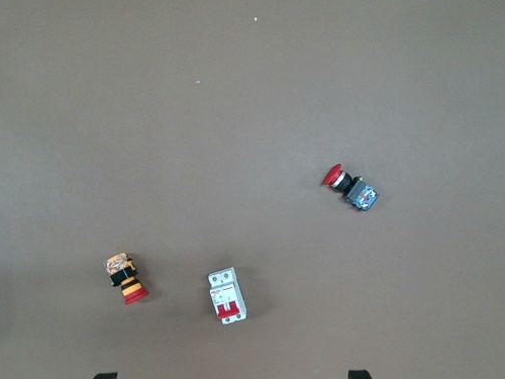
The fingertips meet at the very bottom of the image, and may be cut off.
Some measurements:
Distance from the fingertips to the white circuit breaker: 39.8 centimeters.
